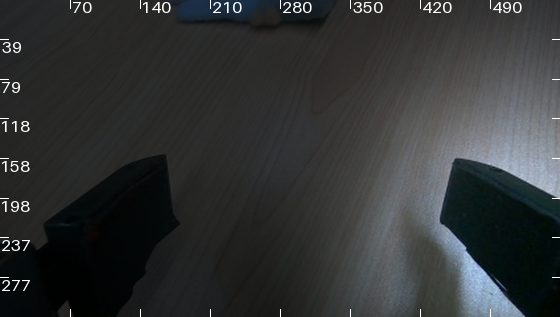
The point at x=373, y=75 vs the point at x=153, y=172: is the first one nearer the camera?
No
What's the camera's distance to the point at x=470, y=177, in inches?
3.0 in
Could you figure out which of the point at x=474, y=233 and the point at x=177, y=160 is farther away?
The point at x=177, y=160
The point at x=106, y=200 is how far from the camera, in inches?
2.5 in
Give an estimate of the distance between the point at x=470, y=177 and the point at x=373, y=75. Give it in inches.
3.3 in
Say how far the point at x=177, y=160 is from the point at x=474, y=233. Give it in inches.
4.7 in
